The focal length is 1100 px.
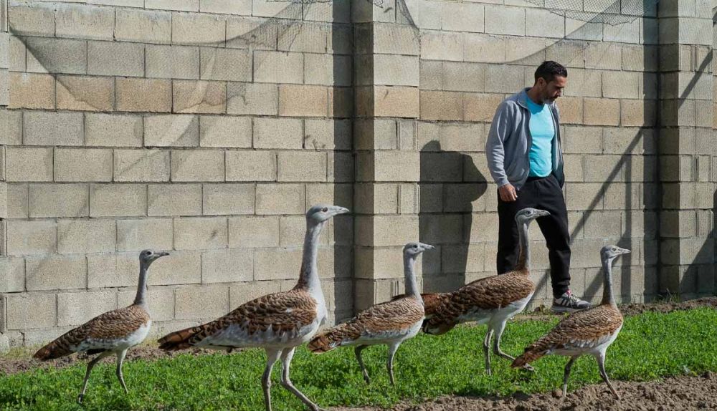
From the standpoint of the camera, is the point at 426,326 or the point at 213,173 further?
the point at 213,173

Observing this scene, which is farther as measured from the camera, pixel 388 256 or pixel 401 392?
pixel 388 256

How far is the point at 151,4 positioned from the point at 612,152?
5.81 metres

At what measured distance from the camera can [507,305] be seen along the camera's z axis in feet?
27.7

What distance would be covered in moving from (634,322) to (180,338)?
18.7 ft

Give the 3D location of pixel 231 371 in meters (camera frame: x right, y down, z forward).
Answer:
(-0.99, 1.30, 8.66)

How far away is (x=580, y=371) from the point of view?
869cm

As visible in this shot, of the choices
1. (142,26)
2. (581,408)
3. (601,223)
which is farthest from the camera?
(601,223)

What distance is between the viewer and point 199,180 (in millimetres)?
10414

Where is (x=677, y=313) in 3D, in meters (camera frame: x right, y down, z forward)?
(3.43, 1.16, 11.87)

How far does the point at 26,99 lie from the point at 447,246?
464 centimetres

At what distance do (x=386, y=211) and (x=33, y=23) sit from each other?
3.85 m

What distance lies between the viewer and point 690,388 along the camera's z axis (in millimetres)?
8352

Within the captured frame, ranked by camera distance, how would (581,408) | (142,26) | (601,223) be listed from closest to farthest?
(581,408)
(142,26)
(601,223)

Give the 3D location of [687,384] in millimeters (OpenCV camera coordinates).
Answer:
(2544, 1381, 8508)

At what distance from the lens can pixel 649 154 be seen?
44.0ft

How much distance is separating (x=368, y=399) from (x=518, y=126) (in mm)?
4442

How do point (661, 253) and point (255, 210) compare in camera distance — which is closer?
point (255, 210)

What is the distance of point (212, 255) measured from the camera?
415 inches

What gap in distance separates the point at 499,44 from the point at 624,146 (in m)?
2.17

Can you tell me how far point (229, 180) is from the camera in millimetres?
10578

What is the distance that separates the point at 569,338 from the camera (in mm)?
7539

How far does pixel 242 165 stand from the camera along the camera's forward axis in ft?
34.9
